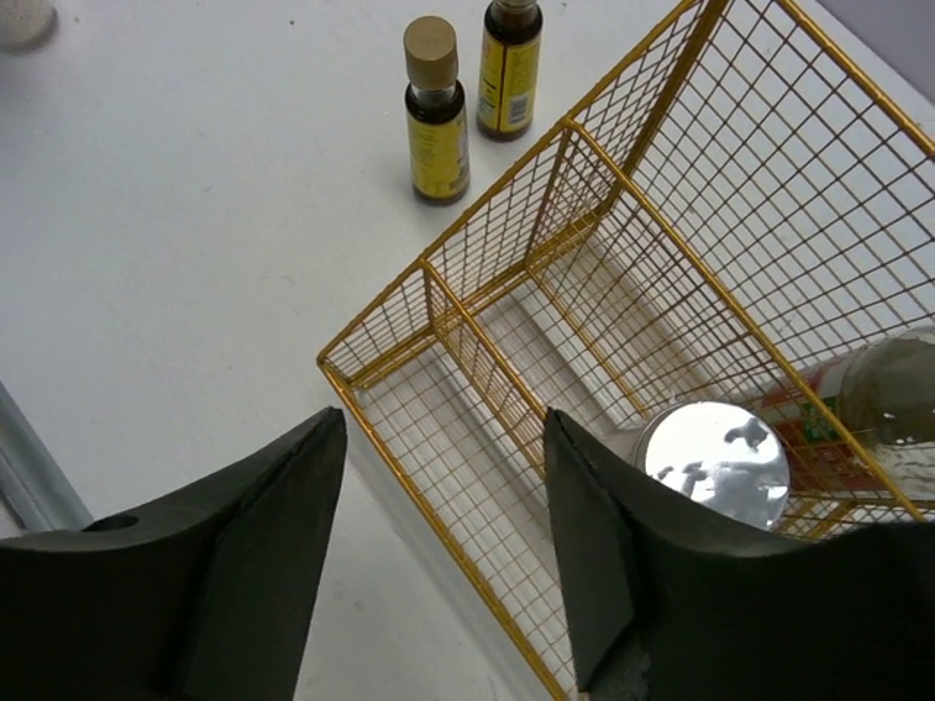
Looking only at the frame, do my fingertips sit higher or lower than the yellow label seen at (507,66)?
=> lower
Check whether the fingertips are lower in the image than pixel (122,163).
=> yes
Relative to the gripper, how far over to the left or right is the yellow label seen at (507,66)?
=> 3.0 centimeters to the right
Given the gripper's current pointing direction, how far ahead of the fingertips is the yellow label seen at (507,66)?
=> 30.2 centimeters
